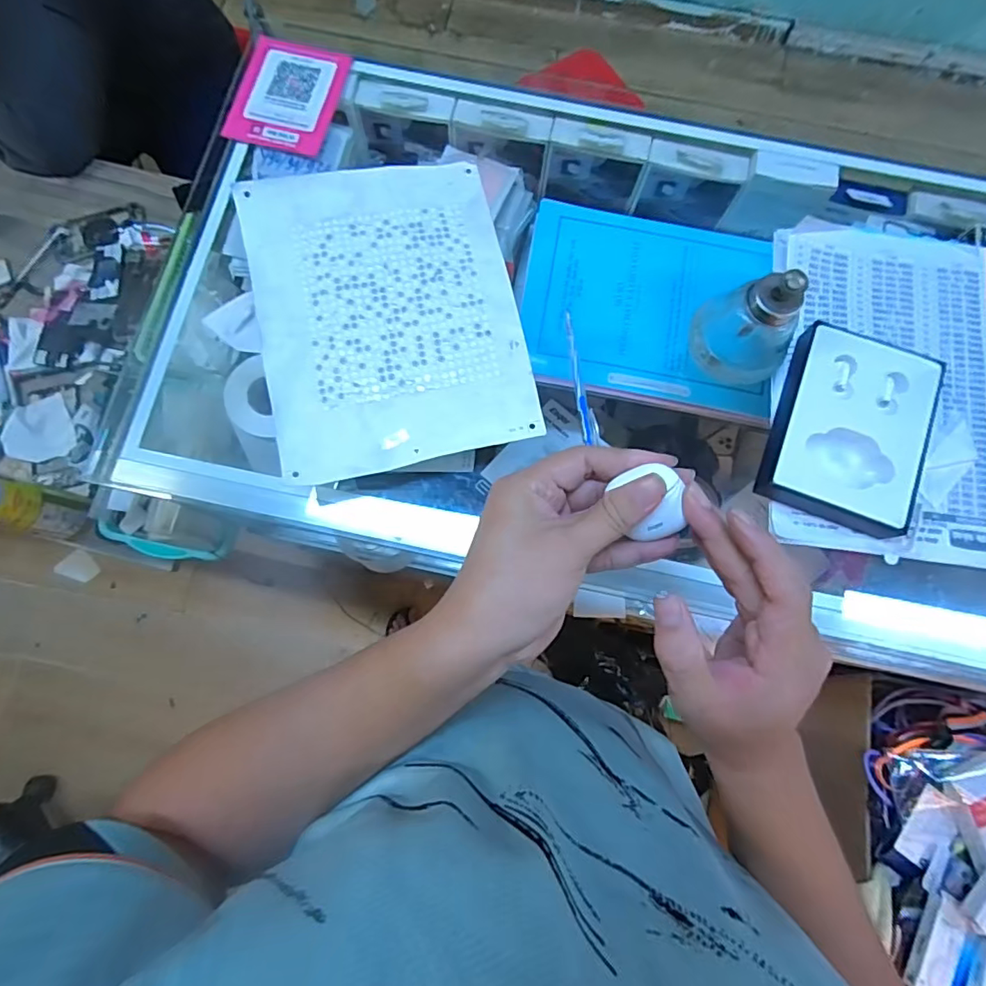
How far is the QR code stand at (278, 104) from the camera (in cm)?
52.6
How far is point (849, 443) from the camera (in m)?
0.431
